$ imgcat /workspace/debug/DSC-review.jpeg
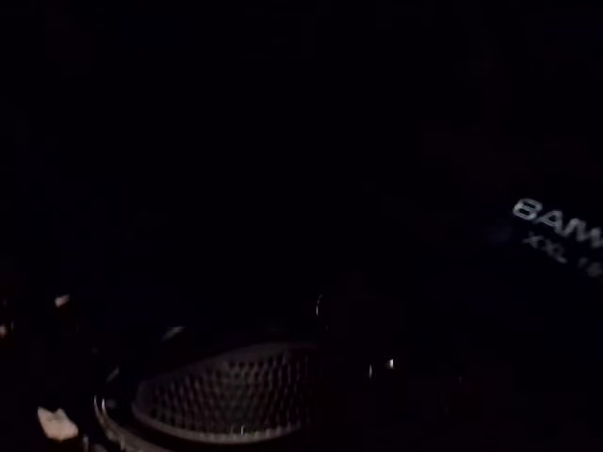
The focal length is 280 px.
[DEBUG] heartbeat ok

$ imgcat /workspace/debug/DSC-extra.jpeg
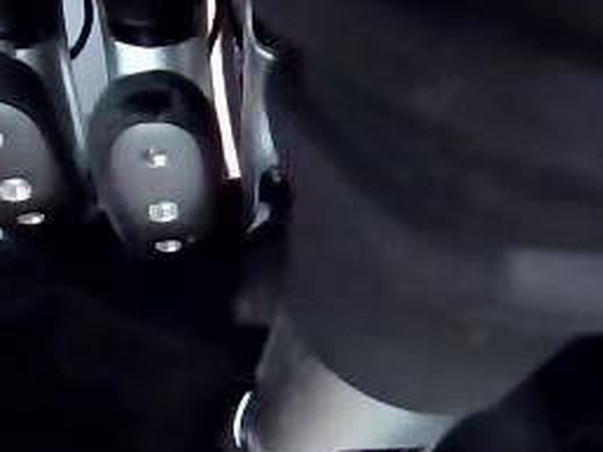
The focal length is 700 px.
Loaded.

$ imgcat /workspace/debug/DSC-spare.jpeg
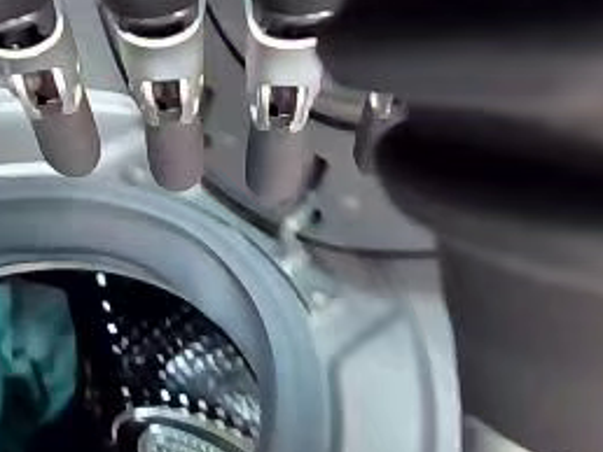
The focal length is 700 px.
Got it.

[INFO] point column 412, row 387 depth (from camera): 33.2 cm
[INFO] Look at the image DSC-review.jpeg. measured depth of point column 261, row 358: 6.9 cm
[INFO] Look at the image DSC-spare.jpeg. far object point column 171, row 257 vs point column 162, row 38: Point column 171, row 257
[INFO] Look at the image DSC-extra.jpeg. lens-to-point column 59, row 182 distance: 8.9 cm
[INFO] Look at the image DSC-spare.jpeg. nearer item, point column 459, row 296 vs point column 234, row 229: Point column 459, row 296
